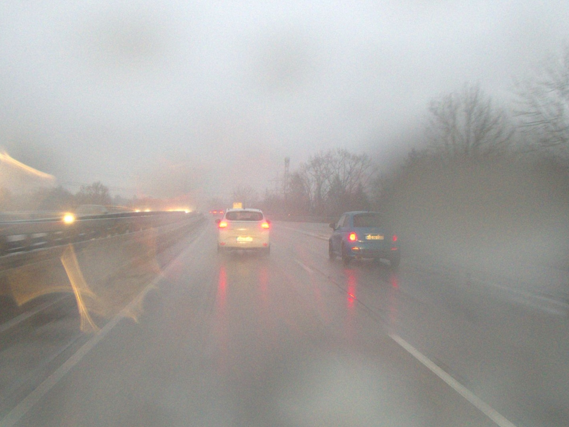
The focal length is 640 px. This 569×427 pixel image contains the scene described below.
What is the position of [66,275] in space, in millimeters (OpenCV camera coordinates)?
(-4318, 1167, 12549)

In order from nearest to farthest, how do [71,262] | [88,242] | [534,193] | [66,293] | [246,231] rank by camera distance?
1. [66,293]
2. [71,262]
3. [88,242]
4. [246,231]
5. [534,193]

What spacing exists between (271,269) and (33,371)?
1380 cm

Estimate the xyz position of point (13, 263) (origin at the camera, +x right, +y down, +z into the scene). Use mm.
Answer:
(-4157, 735, 9684)

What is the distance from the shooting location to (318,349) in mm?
7182

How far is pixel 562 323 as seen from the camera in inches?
367

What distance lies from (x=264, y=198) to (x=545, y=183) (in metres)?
13.8

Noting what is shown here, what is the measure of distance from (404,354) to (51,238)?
28.0 feet

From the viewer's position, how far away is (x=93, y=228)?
661 inches

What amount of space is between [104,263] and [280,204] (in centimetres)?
605

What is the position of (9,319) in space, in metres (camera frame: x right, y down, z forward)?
(-3.53, 1.29, 8.12)

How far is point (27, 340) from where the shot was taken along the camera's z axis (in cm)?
754

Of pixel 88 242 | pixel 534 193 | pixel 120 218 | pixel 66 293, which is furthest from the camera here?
pixel 534 193

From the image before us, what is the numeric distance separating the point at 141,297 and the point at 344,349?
4.78 meters

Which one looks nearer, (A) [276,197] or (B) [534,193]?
(A) [276,197]

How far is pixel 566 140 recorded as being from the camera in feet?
87.0

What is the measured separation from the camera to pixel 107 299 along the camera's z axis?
34.8 ft

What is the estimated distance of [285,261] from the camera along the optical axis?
1960cm

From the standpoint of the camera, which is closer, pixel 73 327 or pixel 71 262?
pixel 73 327

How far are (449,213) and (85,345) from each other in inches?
484

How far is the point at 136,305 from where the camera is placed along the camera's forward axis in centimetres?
1011

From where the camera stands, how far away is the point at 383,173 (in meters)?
17.2
